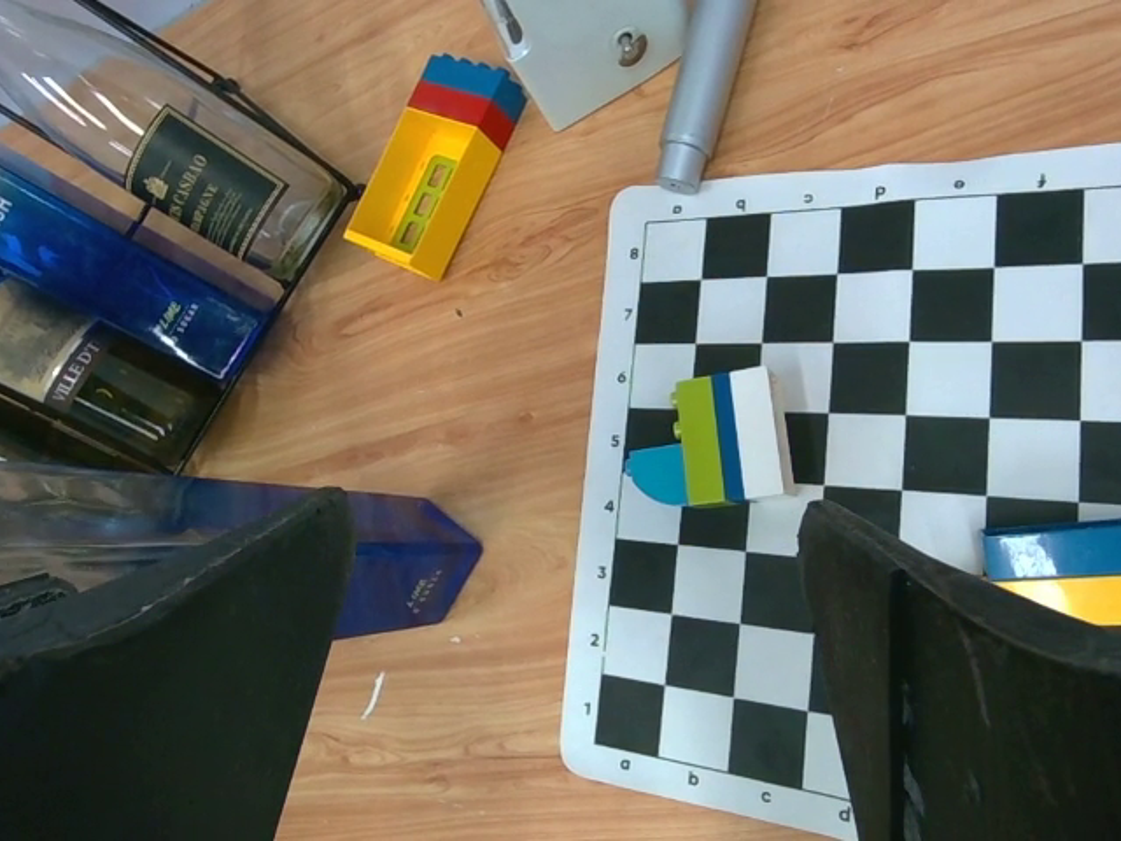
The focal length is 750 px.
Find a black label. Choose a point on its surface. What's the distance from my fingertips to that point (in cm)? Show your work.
Where the fingertips would meet: at (571, 507), depth ≈ 14.9 cm
Black label: at (198, 183), depth ≈ 45.8 cm
Ahead = object depth - fingertip depth = 45.8 - 14.9 = 30.9 cm
Right of the fingertips ≈ -24.2 cm
Down from the fingertips ≈ -16.1 cm
Total distance = √(ahead² + right² + down²) = √(30.9² + (-24.2)² + (-16.1)²) = 42.4 cm
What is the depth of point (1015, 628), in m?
0.081
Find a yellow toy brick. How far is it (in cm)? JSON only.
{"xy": [442, 156], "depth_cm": 51.4}
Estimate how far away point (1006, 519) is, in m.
0.343
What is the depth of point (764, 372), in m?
0.368
